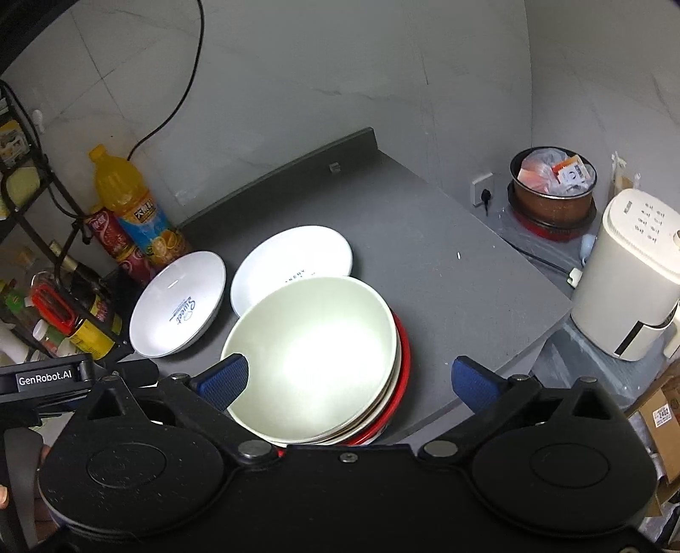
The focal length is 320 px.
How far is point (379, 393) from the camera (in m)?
0.188
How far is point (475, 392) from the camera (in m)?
0.104
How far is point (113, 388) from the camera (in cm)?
6.9
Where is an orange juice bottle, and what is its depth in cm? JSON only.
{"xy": [119, 183], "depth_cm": 36.8}
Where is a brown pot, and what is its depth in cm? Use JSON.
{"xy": [565, 212], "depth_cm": 55.7}
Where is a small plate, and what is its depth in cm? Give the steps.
Pixel: (301, 252)
Edge pixels: (231, 285), (347, 241)
Apparent span = √((347 - 231)² + (285 - 241)²) = 124 px
Physical span ≈ 16.6 cm
Distance = focal length × physical span / apparent span = 320 × 16.6 / 124 = 42.8 cm
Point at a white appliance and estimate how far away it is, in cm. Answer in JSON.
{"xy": [621, 309], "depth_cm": 35.6}
